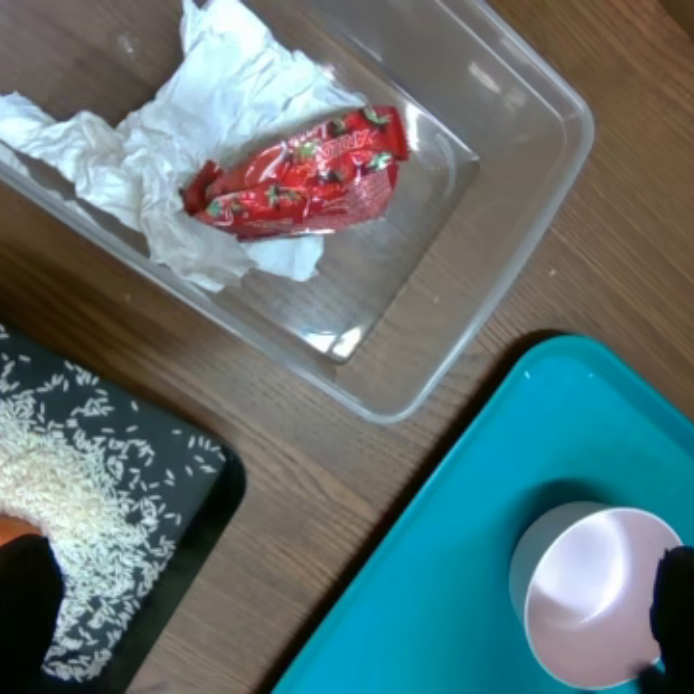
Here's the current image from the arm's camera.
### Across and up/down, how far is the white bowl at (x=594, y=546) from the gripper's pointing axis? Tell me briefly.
You'd move 15.7 cm to the right and 23.1 cm down.

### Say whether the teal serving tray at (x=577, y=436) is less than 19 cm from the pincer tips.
No

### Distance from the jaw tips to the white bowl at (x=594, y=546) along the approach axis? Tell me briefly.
Close to 24.7 cm.

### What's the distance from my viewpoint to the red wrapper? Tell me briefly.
Maybe 30.9 cm.

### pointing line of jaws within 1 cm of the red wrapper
No

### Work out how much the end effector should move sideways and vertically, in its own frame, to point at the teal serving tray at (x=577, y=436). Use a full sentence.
Move the gripper 14.8 cm to the right and 17.0 cm down.

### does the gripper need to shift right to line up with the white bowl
Yes

